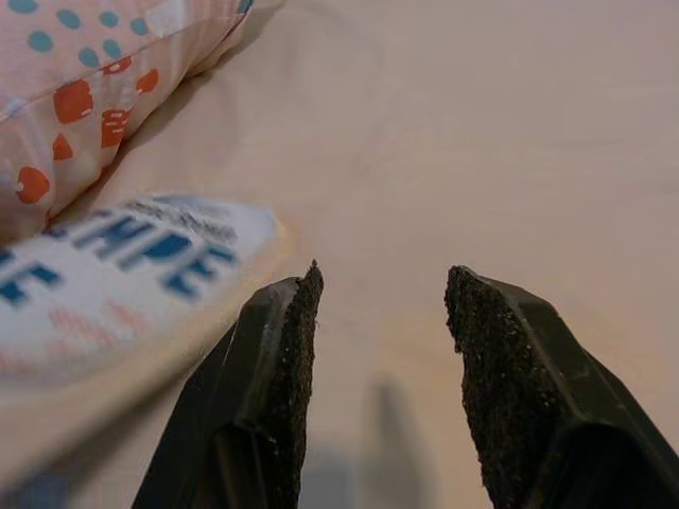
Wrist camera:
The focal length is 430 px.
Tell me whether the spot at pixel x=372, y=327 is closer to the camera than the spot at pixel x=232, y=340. No
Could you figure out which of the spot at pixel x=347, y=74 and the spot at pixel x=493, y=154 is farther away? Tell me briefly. Looks like the spot at pixel x=347, y=74.
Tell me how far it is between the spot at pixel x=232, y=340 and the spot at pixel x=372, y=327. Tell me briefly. Looks like 14.1 centimeters.
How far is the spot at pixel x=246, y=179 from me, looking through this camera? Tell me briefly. It's about 31.4 centimeters away.
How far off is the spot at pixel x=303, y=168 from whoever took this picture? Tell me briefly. Somewhere near 31.3 centimeters.
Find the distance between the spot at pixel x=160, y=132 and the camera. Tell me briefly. I'd estimate 38.5 centimeters.
